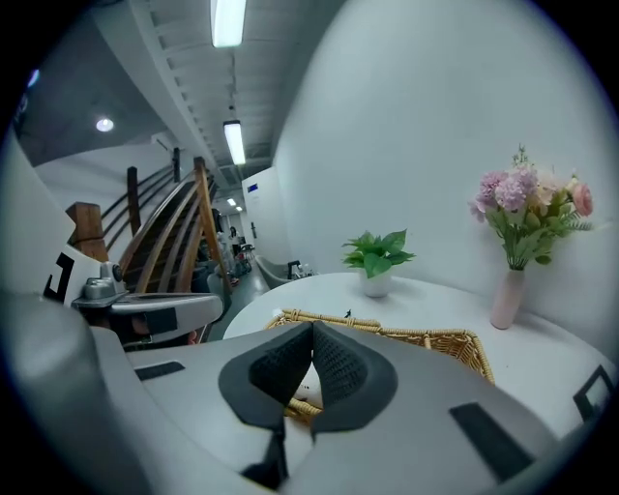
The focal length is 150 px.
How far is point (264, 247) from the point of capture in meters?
3.030

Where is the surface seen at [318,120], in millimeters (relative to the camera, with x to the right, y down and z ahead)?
(37, -916, 818)

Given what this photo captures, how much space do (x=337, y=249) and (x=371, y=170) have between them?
584mm

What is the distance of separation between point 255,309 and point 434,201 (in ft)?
2.209

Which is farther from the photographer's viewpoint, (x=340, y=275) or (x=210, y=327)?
(x=210, y=327)

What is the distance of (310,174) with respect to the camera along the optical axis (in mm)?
1164

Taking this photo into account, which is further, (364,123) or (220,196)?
(220,196)

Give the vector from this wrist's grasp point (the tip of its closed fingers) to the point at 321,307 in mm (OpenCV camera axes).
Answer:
(31, 114, 315)

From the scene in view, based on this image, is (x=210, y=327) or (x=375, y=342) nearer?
(x=375, y=342)

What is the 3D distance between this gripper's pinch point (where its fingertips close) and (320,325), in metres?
0.015

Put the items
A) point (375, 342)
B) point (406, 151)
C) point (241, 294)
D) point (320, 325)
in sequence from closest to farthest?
point (375, 342), point (320, 325), point (406, 151), point (241, 294)

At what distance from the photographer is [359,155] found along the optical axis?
1.984 feet

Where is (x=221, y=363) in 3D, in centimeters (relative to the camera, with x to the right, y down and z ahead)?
(-4.1, 4.9, 4.9)

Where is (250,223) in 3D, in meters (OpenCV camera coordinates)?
(-1.369, -0.618, 3.047)

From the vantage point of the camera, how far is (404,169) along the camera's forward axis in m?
0.425

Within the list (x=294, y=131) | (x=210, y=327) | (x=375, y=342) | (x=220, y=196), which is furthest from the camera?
(x=220, y=196)

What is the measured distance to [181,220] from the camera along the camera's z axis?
1357 millimetres

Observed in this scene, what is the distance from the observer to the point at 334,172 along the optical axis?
838 millimetres

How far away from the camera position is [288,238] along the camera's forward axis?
8.474 ft

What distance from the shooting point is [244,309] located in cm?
46.5

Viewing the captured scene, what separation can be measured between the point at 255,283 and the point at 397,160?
9.910 ft

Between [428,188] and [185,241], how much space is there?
229.2cm

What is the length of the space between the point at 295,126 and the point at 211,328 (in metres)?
2.534

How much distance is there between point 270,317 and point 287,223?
214.4 cm

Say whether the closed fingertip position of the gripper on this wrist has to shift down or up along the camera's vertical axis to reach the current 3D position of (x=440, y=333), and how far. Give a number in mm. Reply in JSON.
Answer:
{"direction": "down", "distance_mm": 63}

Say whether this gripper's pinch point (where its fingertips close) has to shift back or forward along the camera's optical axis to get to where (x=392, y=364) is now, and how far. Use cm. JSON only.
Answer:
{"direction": "back", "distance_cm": 5.6}

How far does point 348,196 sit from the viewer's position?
77.2cm
